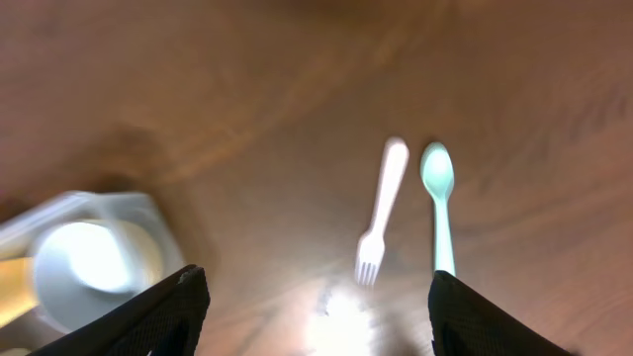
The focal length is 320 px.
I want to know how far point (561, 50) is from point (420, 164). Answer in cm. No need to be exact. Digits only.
18

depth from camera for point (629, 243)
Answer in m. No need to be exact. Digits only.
0.34

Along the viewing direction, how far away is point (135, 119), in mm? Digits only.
377

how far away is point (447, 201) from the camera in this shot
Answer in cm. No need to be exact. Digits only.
35

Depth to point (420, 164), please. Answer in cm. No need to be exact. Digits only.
35

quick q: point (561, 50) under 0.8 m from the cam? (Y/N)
Y

